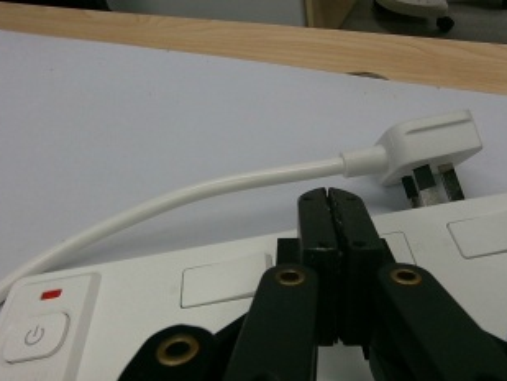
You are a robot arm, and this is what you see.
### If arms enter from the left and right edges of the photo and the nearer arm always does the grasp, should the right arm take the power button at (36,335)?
no

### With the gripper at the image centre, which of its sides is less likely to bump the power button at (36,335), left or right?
right

